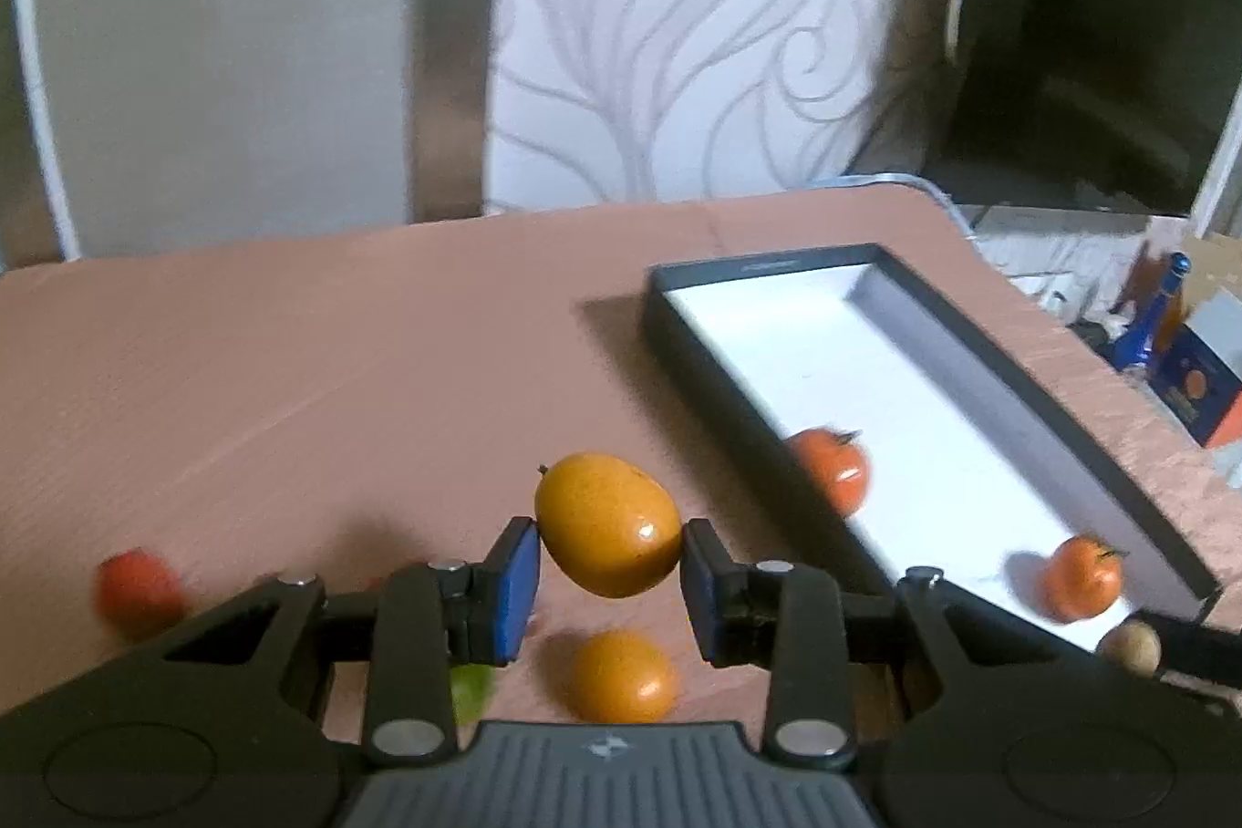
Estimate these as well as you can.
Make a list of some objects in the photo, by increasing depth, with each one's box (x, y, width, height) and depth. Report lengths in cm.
red fruit: [95, 549, 93, 92], 18.2 cm
red tomato: [789, 427, 81, 91], 26.2 cm
black and white tray: [644, 245, 575, 403], 31.6 cm
blue bottle: [1109, 253, 81, 120], 103.9 cm

